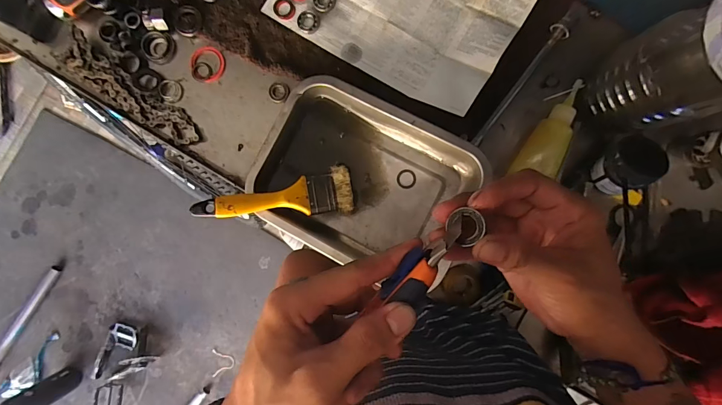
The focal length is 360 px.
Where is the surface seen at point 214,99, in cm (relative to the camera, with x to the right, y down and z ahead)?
(-19.4, -13.6, 48.1)

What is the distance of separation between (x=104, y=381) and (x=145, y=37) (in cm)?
144.3

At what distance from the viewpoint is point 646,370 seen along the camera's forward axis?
0.25 m

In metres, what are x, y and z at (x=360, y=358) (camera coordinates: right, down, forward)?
(0.000, 0.088, 0.204)

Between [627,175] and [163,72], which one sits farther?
[163,72]

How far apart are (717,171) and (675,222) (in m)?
0.08

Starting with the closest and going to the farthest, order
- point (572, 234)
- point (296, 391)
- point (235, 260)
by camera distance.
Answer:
point (296, 391)
point (572, 234)
point (235, 260)

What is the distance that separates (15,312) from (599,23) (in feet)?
6.56

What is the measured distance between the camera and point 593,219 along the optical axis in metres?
0.25

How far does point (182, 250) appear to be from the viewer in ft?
4.58

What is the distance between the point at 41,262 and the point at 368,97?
1.66m

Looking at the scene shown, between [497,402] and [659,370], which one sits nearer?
[659,370]

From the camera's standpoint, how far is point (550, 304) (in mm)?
248

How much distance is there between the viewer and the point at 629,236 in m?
0.47

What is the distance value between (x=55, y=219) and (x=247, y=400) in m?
1.69

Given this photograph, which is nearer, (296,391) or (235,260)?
(296,391)

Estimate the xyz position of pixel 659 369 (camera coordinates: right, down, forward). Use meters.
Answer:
(0.203, 0.113, 0.247)

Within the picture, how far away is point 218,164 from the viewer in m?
0.48

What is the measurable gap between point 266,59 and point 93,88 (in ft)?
0.75

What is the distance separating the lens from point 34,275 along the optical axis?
4.691ft

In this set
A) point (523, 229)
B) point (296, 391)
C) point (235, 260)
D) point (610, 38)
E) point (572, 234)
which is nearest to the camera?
point (296, 391)

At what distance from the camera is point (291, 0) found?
0.47 m

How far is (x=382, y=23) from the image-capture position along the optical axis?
46.2 centimetres
